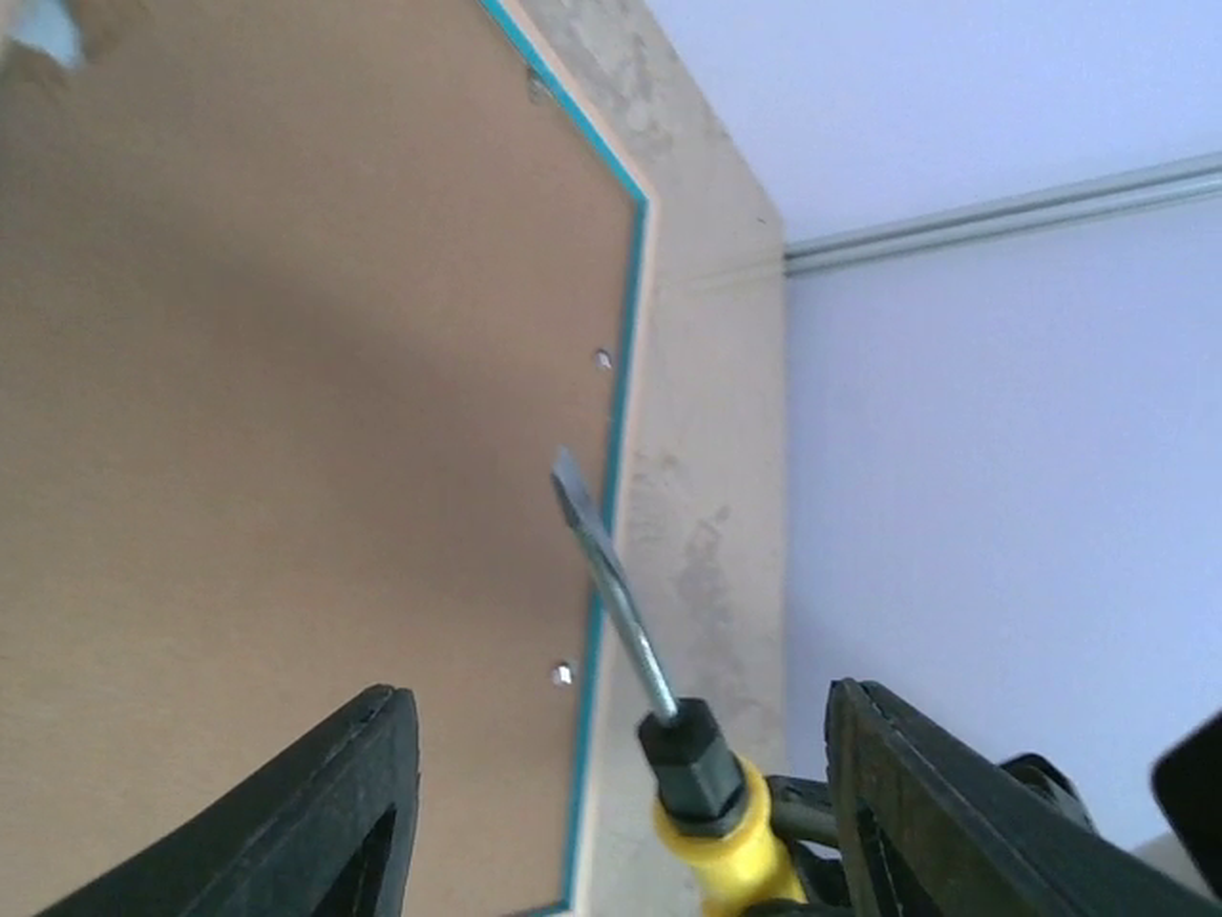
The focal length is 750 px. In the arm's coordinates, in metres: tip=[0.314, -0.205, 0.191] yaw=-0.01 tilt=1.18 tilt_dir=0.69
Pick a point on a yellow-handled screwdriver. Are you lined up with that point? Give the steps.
Yellow-handled screwdriver: pixel (715, 803)
Spot straight below the gripper: (8, 677)
Gap right in the image: about 0.023 m
Gap up in the image: about -0.015 m
Image right, in the arm's axes = (cos(yaw), sin(yaw)) = (cos(-0.01), sin(-0.01)) = (1.000, -0.010)
Image up, in the arm's axes = (-sin(yaw), cos(yaw)) = (0.010, 1.000)
Move = gap right * image right + gap up * image up = 0.023 * (1.000, -0.010) + (-0.015) * (0.010, 1.000) = (0.023, -0.015) m
New position = tip + move = (0.314, -0.205) + (0.023, -0.015) = (0.337, -0.220) m
Length of the move = sqrt(0.023^2 + (-0.015)^2) = 0.027 m
Lined up (within 0.02 m)? 0.027 >= 0.02, so no
